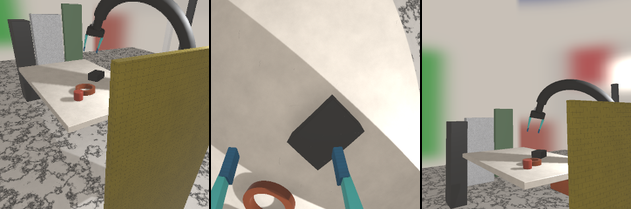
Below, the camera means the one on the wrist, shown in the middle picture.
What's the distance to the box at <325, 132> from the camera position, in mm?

Approx. 249 millimeters

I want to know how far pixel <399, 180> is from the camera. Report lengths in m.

Approx. 0.307 meters

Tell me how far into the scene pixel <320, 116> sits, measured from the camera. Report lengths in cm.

Approx. 24.5 centimeters

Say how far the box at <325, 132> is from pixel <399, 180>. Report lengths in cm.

Approx. 19.9 centimeters

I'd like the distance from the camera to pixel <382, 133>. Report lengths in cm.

Approx. 29.0 centimeters

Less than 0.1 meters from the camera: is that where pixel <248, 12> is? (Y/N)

N

